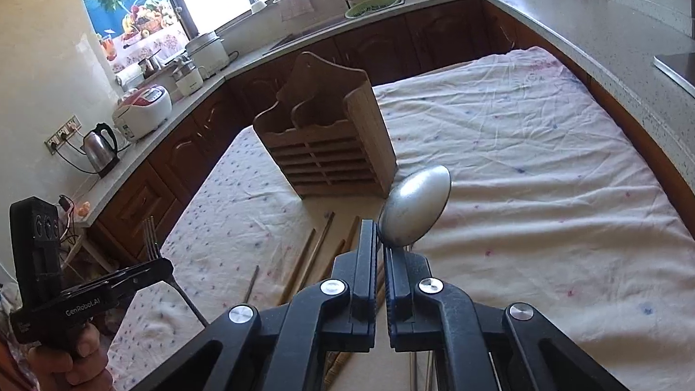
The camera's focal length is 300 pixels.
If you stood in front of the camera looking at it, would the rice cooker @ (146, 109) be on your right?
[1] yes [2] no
1

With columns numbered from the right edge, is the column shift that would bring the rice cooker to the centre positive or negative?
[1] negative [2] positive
1

